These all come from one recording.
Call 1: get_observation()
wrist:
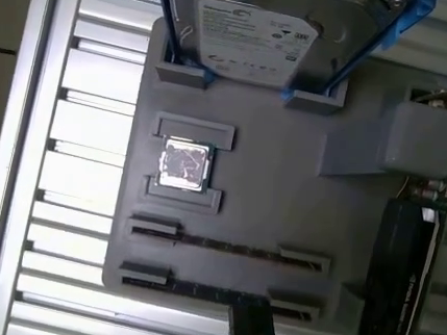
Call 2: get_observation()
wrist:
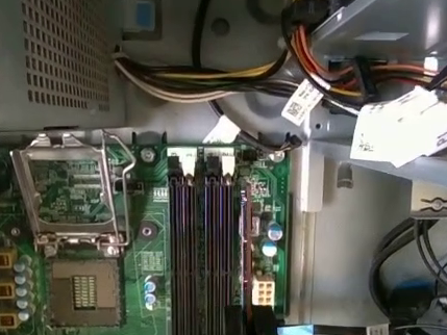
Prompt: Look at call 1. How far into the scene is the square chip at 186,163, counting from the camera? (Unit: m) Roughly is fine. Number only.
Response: 0.29

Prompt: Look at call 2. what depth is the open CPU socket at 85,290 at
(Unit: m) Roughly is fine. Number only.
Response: 0.23

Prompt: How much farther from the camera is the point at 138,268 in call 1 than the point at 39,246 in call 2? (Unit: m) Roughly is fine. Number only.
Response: 0.06

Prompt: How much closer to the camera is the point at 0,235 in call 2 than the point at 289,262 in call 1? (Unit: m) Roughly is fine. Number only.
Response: 0.07

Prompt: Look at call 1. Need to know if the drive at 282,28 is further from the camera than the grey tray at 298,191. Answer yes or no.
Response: no

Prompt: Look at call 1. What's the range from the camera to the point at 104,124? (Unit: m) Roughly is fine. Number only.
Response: 0.31

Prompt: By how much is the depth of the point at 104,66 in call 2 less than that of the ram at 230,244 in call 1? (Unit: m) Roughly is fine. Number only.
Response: 0.12

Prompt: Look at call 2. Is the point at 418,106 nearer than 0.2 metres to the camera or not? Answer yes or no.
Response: yes

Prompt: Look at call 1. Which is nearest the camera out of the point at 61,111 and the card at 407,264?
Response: card at 407,264

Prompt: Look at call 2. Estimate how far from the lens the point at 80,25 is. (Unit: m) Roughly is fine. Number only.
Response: 0.15

